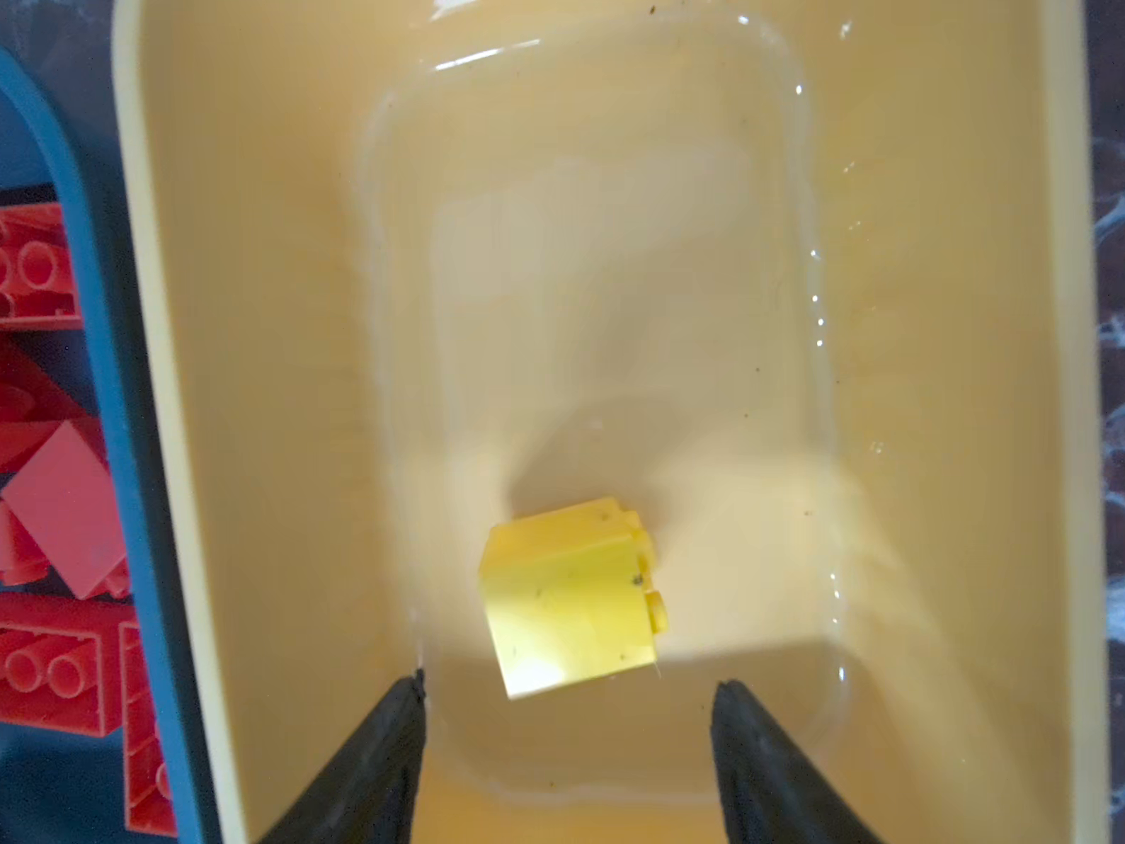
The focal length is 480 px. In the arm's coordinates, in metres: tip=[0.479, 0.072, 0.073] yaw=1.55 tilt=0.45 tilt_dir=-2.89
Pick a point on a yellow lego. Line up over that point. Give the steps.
Yellow lego: pixel (576, 614)
Spot straight below the gripper: (577, 644)
Offset right in the image ≈ 0.000 m
Offset up in the image ≈ 0.007 m
Image right, in the arm's axes = (cos(yaw), sin(yaw)) = (cos(1.55), sin(1.55)) = (0.021, 1.000)
Image up, in the arm's axes = (-sin(yaw), cos(yaw)) = (-1.000, 0.021)
Move = offset right × image right + offset up × image up = 0.000 × (0.021, 1.000) + 0.007 × (-1.000, 0.021) = (-0.007, 0.000) m
Goal = tip + move = (0.479, 0.072) + (-0.007, 0.000) = (0.472, 0.072) m
Length of the move = √((-0.007)² + 0.000²) = 0.007 m
Lined up before the move (within 0.02 m)? 0.007 < 0.02, so yes
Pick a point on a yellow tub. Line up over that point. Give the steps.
Yellow tub: pixel (680, 258)
Spot straight below the gripper: (577, 644)
Offset right in the image ≈ 0.027 m
Offset up in the image ≈ 0.096 m
Image right, in the arm's axes = (cos(yaw), sin(yaw)) = (cos(1.55), sin(1.55)) = (0.021, 1.000)
Image up, in the arm's axes = (-sin(yaw), cos(yaw)) = (-1.000, 0.021)
Move = offset right × image right + offset up × image up = 0.027 × (0.021, 1.000) + 0.096 × (-1.000, 0.021) = (-0.095, 0.029) m
Goal = tip + move = (0.479, 0.072) + (-0.095, 0.029) = (0.384, 0.101) m
Length of the move = √((-0.095)² + 0.029²) = 0.099 m
Lined up before the move (within 0.02 m)? 0.099 ≥ 0.02, so no
